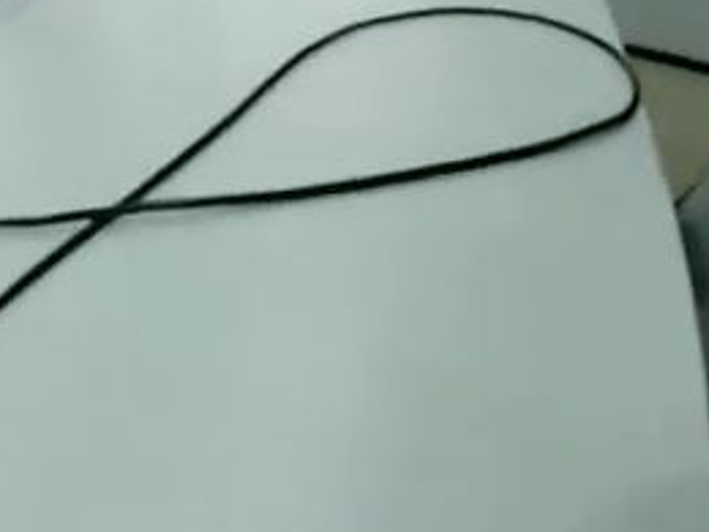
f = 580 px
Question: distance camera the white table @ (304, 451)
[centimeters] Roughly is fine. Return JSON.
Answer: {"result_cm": 19}

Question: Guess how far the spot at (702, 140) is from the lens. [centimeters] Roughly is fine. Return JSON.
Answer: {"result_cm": 165}

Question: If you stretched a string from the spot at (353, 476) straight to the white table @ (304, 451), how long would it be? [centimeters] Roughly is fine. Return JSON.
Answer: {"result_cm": 2}

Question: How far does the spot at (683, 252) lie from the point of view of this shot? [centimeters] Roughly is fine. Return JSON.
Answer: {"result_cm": 25}

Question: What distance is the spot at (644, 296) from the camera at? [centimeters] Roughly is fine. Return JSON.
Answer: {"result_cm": 23}

